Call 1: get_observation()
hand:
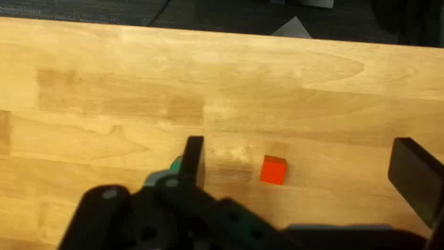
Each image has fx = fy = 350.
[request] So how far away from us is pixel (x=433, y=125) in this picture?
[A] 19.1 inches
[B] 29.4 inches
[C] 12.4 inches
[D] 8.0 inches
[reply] A
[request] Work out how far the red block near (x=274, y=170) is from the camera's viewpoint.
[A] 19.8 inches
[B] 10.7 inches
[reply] A
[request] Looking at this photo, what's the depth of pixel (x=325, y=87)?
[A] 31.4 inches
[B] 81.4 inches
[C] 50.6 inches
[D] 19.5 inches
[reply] D
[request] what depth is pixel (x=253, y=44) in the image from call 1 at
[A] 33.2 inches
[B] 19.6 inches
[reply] B
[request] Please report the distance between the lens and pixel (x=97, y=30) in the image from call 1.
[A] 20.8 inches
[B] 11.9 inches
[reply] A
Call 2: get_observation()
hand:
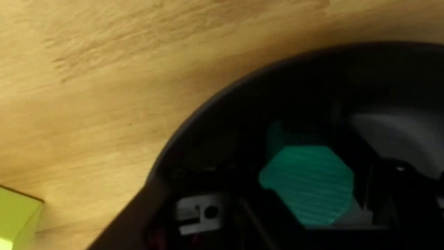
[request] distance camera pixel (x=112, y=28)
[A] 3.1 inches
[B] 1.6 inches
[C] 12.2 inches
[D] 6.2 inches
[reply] D
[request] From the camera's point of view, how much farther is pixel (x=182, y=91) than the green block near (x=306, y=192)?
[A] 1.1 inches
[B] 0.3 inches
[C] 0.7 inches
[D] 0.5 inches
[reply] A
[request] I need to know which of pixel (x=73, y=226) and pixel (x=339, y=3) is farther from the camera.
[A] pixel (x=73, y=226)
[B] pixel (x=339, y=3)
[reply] A
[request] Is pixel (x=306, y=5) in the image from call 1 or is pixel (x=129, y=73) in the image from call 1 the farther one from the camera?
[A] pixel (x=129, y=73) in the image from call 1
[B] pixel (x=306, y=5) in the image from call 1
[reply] B
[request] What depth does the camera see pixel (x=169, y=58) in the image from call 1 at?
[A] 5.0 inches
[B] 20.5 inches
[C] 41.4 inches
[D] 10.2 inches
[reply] B
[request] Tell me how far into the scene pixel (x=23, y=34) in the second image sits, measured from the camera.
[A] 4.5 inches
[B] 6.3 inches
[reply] B
